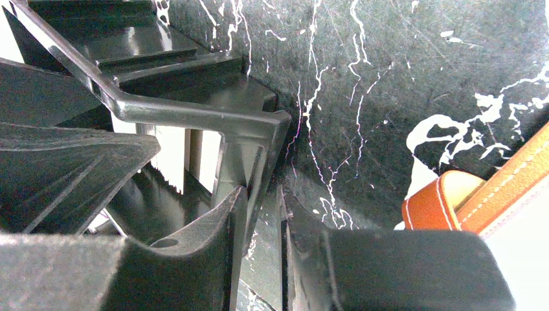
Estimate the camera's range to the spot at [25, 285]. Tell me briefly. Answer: Measured from the camera, the spot at [25, 285] is 1.2 in away.
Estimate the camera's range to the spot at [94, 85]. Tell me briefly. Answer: Measured from the camera, the spot at [94, 85] is 4.4 in away.
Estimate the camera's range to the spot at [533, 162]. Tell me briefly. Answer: Measured from the camera, the spot at [533, 162] is 3.4 in away.
